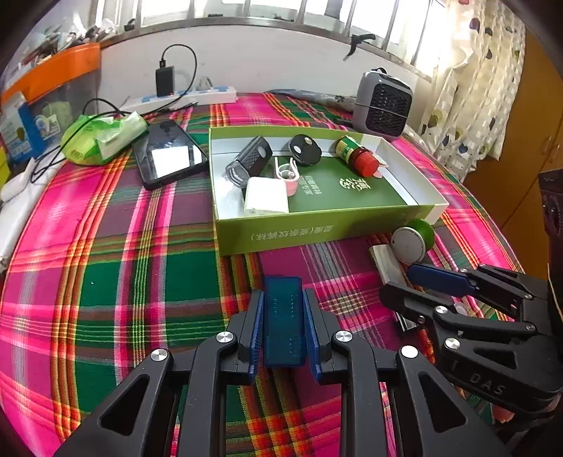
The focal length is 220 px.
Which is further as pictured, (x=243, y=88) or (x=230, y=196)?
(x=243, y=88)

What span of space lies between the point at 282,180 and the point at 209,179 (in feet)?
0.248

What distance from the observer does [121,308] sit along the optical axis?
0.353ft

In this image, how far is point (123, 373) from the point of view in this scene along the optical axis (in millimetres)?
82

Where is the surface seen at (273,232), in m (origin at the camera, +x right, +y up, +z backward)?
(-0.005, 0.004, -0.138)

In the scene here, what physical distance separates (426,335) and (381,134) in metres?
0.355

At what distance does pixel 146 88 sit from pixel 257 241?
553 mm

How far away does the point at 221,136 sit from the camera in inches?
8.30

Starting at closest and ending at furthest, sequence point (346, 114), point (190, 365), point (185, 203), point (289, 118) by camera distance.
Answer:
point (190, 365), point (185, 203), point (289, 118), point (346, 114)

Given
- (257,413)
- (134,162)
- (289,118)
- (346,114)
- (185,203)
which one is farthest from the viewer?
(346,114)

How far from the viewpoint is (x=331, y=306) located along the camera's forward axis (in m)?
0.134

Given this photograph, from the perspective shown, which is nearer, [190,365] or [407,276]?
[190,365]

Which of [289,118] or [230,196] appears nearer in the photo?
[230,196]

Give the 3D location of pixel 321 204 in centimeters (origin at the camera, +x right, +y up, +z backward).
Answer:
(3.7, 3.2, -19.4)

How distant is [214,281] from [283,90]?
52.5cm

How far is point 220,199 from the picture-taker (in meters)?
0.178

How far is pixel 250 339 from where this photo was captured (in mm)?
77

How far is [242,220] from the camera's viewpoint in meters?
0.121

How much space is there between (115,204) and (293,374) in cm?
20.5

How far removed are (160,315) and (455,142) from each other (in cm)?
96.4

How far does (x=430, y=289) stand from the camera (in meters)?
0.147

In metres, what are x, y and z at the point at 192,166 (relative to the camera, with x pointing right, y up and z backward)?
(-0.088, 0.073, -0.196)

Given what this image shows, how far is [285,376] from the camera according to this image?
0.102 metres
